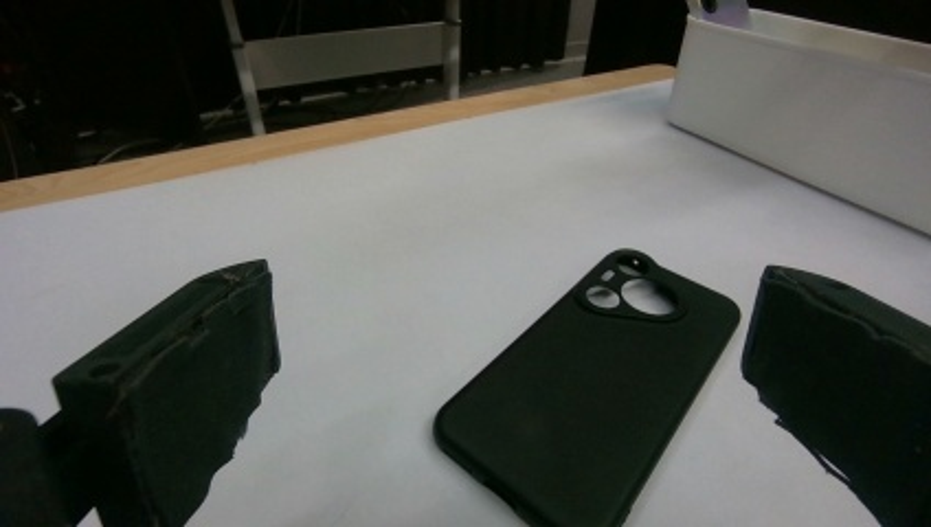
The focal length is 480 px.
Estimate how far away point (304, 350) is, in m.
0.23
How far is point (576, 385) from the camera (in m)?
0.20
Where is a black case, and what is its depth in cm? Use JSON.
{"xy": [593, 380], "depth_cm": 20.8}
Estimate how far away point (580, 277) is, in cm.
27.8
